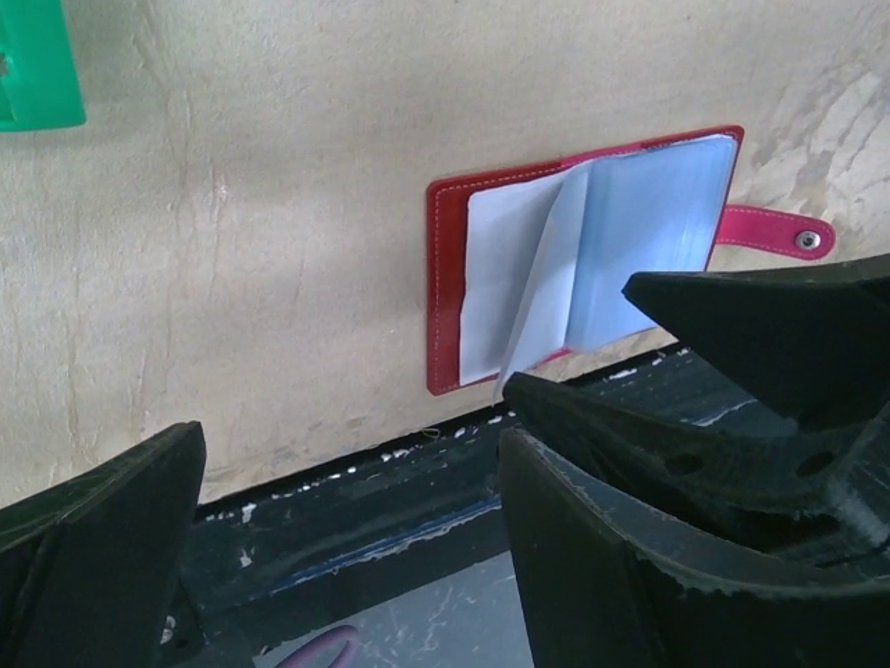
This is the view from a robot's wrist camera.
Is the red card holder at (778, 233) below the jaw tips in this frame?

no

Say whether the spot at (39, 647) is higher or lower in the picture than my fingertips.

lower

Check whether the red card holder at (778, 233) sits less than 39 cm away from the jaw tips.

yes

